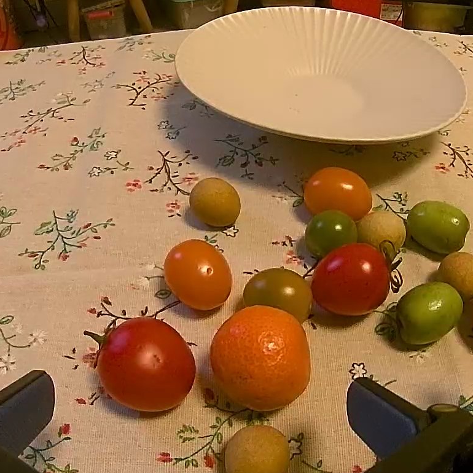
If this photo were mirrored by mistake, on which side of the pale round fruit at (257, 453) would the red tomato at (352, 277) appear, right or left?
left

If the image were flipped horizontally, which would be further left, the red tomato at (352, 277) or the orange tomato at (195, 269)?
the red tomato

